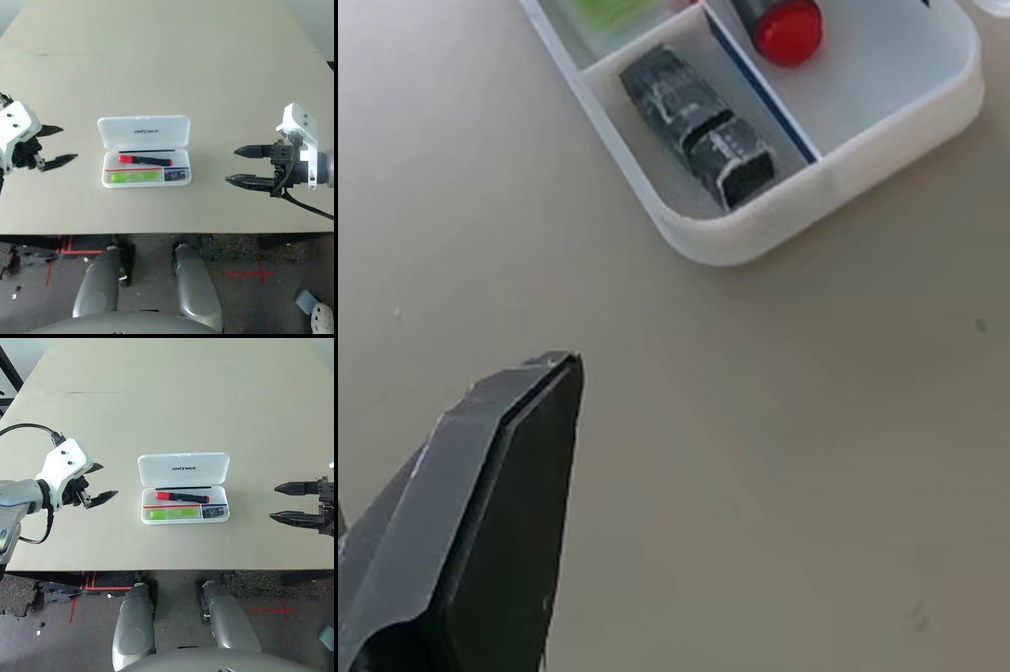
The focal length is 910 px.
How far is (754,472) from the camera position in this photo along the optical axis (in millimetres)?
195

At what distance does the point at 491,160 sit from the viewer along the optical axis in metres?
0.26

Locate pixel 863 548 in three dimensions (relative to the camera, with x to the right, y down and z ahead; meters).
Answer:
(0.038, 0.043, 0.181)

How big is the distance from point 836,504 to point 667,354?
0.05 meters

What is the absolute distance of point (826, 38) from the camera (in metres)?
0.23

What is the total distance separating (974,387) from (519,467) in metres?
0.12

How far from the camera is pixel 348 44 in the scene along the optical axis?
0.953 ft

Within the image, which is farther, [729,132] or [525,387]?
[729,132]

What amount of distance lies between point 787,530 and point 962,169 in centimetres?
9.4

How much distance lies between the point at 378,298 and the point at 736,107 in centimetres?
10.5

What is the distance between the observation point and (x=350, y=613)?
7.9 centimetres

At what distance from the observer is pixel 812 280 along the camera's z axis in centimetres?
21.0

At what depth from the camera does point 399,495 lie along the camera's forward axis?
0.09 metres

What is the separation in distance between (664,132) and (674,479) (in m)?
0.09

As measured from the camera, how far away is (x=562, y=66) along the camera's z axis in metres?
0.24

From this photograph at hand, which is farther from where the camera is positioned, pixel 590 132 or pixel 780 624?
pixel 590 132

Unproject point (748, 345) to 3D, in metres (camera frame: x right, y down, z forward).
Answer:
(0.017, 0.002, 0.208)

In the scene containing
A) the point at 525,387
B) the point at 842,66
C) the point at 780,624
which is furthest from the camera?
the point at 842,66

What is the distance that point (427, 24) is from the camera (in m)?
0.28

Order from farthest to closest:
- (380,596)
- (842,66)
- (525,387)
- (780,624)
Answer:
(842,66), (780,624), (525,387), (380,596)

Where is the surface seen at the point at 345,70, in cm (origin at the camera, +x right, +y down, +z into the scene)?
(-9.8, -8.0, 28.6)

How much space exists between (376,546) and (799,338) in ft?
0.43

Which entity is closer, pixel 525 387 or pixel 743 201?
pixel 525 387
